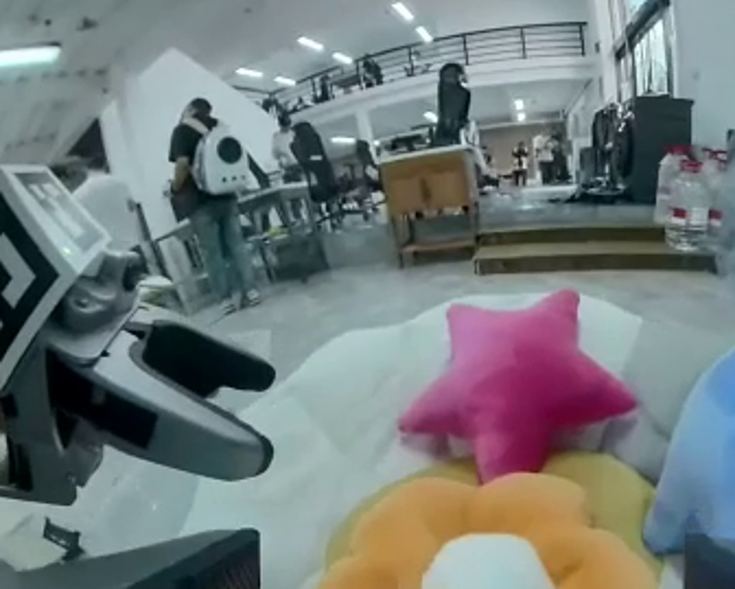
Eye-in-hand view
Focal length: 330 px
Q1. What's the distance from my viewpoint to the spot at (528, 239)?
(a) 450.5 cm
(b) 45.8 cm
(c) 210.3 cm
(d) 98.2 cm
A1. (c)

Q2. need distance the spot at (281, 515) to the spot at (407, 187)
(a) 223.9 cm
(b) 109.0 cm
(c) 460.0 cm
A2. (a)

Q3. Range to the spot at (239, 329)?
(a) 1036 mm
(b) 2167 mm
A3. (b)

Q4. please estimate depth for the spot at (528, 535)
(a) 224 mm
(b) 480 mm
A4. (a)

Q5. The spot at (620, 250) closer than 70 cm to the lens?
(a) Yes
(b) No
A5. (b)

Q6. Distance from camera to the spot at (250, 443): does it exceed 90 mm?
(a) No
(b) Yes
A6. (b)

